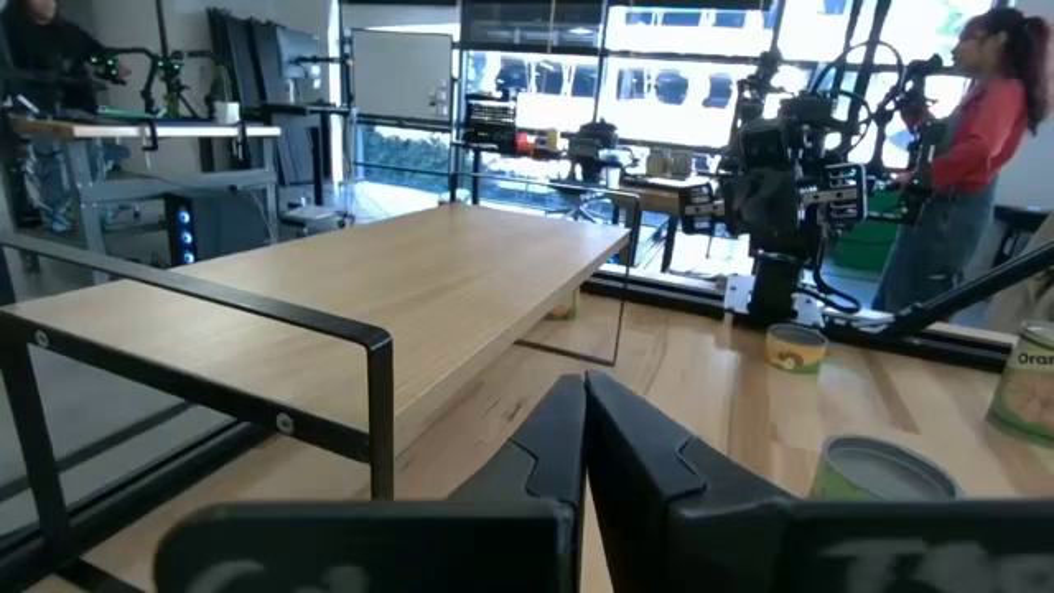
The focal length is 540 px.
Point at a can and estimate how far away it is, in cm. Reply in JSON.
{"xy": [1023, 402], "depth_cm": 49.6}
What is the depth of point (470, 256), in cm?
38.6
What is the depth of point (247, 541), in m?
0.036
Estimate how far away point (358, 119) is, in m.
3.961
